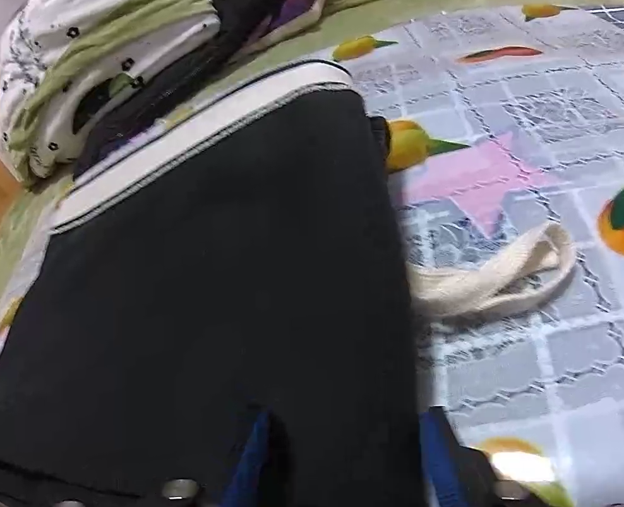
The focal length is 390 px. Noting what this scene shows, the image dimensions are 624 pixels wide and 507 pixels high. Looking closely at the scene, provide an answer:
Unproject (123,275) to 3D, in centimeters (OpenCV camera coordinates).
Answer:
(-10.8, 0.9, 20.4)

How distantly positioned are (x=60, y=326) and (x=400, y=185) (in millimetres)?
230

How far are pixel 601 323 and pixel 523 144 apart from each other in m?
0.13

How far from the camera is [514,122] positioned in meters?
0.23

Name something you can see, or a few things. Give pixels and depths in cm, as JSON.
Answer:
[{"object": "fruit-print cloth", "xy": [623, 359], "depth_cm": 10.8}]

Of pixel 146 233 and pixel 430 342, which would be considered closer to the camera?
pixel 430 342

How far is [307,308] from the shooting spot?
135 mm

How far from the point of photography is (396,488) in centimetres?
9.3

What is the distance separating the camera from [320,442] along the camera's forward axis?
0.10 m

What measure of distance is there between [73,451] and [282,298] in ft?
0.39

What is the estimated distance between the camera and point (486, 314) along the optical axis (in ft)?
0.49

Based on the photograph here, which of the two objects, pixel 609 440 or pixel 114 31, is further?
pixel 114 31

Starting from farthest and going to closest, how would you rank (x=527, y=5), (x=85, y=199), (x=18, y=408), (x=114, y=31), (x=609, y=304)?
(x=114, y=31), (x=527, y=5), (x=85, y=199), (x=18, y=408), (x=609, y=304)

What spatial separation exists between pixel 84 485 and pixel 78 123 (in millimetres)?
701

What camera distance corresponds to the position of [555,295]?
0.459 ft

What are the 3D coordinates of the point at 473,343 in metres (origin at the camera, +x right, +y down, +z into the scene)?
(0.064, 0.035, 0.143)

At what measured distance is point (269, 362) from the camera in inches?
4.84

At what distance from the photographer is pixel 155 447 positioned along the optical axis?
4.84 inches
